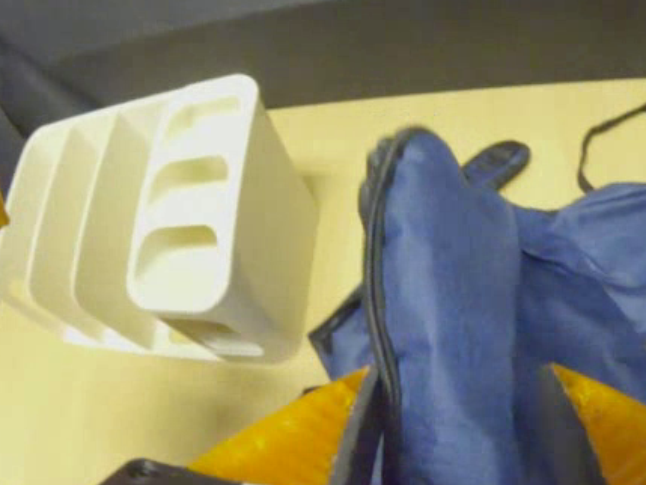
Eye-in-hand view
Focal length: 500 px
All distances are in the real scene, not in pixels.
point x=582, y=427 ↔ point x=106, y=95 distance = 86.8 centimetres
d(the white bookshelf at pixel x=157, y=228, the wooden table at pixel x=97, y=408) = 31.3 centimetres
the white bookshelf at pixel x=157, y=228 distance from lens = 40.6 centimetres
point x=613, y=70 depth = 50.7 centimetres
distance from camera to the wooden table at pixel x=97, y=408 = 53.4 centimetres
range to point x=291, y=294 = 47.3 centimetres
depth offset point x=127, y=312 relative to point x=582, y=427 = 39.9 centimetres
